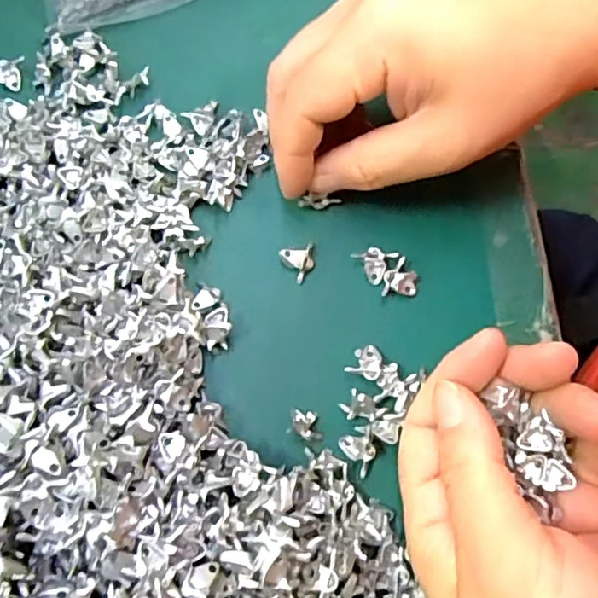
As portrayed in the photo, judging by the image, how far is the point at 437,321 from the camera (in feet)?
0.777

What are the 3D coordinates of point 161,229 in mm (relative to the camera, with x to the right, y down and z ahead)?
(-55, -28, 234)

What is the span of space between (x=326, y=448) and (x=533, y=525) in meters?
0.080

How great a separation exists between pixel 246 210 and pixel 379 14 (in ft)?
0.316

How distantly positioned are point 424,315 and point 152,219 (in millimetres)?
116

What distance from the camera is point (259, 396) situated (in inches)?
8.94

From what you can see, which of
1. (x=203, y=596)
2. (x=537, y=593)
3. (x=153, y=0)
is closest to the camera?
(x=537, y=593)

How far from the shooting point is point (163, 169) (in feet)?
0.825

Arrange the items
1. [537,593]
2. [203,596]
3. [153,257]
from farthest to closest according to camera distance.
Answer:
[153,257] → [203,596] → [537,593]

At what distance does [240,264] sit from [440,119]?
0.096 meters

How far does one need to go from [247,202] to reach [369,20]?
0.092m

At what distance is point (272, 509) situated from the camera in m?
0.193

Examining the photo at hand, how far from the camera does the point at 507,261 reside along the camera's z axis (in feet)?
0.808

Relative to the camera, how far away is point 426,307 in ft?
0.782

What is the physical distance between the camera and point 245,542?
0.627ft

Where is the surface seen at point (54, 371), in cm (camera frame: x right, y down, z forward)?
(-8.2, 2.4, 19.6)

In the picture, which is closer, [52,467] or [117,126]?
[52,467]

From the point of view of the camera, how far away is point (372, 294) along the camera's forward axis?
240 millimetres

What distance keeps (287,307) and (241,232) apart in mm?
38

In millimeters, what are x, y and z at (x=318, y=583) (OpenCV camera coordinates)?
(6, 89, 189)

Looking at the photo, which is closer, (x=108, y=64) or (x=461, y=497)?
(x=461, y=497)

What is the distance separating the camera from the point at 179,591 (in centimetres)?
17.6

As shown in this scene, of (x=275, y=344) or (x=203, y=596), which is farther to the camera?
(x=275, y=344)
